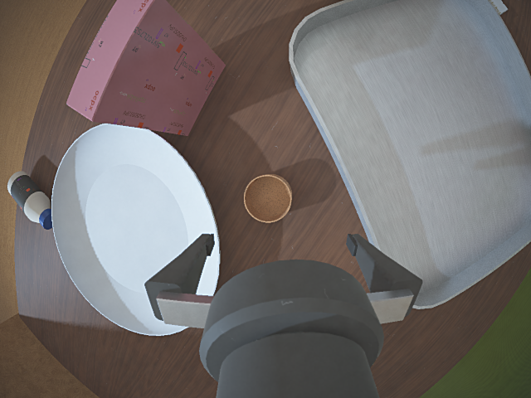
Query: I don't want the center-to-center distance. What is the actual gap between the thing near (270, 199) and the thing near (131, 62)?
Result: About 9 cm.
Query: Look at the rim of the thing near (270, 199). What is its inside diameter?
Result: About 4 cm.
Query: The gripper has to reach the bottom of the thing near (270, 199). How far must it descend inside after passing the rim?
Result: About 2 cm.
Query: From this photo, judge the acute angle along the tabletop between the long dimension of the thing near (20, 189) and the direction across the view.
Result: About 29°.
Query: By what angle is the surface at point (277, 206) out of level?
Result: About 0°.
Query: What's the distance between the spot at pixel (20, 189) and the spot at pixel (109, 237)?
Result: About 19 cm.
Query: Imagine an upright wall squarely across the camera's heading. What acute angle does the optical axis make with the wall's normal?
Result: About 78°.
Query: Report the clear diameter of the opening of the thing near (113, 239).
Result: About 26 cm.
